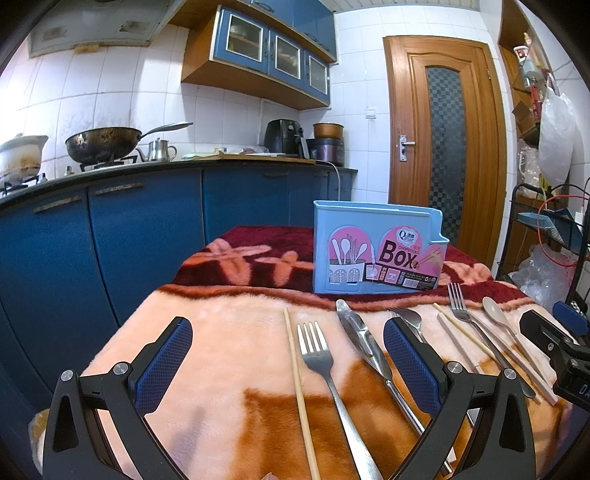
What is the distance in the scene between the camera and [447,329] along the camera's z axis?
0.19m

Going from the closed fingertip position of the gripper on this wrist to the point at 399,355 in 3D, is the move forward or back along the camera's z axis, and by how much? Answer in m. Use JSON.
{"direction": "back", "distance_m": 0.043}

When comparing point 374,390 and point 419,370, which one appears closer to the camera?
point 419,370

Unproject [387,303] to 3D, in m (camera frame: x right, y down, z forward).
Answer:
(0.115, 0.060, 0.249)

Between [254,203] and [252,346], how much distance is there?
0.78 m

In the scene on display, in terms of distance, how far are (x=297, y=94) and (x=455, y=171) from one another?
117.2 cm

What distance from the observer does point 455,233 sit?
4.045 feet

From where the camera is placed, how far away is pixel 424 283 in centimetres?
27.5

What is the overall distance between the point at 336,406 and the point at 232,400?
0.07 m

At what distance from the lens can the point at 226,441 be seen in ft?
0.33

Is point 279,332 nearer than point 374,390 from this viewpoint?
No

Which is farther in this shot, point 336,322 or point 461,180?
point 461,180

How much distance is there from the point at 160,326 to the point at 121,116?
3.681 ft

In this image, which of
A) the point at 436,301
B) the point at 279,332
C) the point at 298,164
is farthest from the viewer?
the point at 298,164

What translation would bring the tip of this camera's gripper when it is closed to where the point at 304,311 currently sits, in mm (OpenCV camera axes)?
(15, 27, 106)

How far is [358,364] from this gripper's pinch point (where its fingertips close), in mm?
86

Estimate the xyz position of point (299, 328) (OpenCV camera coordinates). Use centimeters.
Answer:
(0.9, 7.2, 21.0)

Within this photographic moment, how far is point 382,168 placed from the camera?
4.808 feet

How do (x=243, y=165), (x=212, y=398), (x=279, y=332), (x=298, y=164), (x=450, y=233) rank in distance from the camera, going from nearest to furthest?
(x=212, y=398) < (x=279, y=332) < (x=243, y=165) < (x=298, y=164) < (x=450, y=233)

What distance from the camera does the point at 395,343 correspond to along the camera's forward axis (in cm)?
9.3

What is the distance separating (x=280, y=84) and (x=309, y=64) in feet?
1.25

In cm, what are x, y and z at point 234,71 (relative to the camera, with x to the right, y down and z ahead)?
(-28.8, -94.0, 88.4)

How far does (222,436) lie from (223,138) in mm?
1431

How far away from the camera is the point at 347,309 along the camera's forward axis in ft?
0.75

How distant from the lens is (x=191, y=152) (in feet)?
3.58

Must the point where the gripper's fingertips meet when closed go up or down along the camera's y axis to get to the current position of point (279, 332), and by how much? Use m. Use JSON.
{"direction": "down", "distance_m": 0.039}

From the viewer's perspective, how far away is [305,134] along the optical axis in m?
1.75
